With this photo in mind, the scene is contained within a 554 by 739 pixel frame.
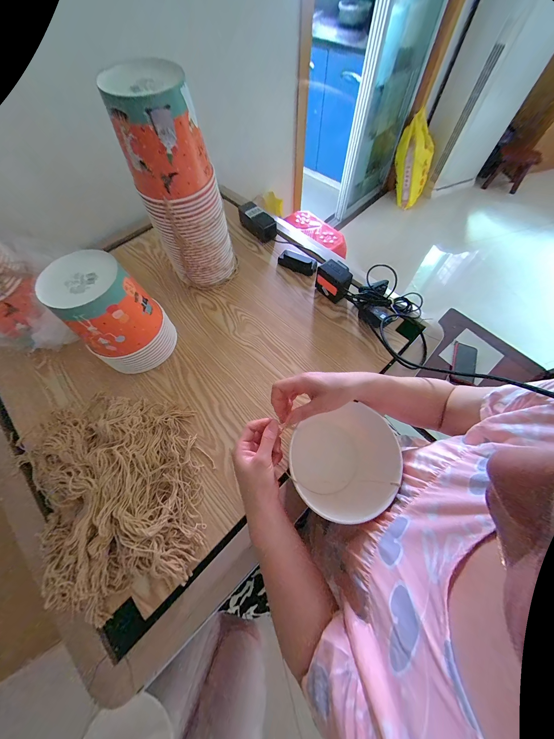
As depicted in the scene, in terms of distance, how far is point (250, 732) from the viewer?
0.535m

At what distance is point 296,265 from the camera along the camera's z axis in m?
0.672

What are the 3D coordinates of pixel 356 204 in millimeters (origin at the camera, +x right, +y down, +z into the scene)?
(700, -1449, 2126)

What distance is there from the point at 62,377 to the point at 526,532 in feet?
2.578

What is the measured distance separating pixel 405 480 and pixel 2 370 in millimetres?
846

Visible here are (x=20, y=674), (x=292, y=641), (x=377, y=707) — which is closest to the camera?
(x=377, y=707)

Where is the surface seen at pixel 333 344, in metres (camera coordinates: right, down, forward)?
(0.136, -0.059, 0.581)

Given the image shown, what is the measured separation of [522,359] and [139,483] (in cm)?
126.5

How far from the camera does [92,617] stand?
0.364 m

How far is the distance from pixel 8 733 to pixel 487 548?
28.96 inches

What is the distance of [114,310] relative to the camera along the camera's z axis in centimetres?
41.8

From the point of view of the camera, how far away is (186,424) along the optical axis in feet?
1.625

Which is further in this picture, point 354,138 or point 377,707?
point 354,138

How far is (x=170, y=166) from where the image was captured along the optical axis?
1.393 feet

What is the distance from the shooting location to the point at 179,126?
0.399 meters

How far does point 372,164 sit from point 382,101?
385 millimetres

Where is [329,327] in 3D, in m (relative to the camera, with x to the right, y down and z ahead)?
(0.131, -0.105, 0.601)

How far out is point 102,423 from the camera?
454 millimetres

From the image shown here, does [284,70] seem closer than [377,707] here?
No

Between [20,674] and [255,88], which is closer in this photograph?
[20,674]

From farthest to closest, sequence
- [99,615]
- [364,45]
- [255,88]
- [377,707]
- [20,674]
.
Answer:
[364,45] → [255,88] → [20,674] → [99,615] → [377,707]

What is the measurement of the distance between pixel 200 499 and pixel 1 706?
0.449 meters

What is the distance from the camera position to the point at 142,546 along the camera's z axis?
0.365 metres
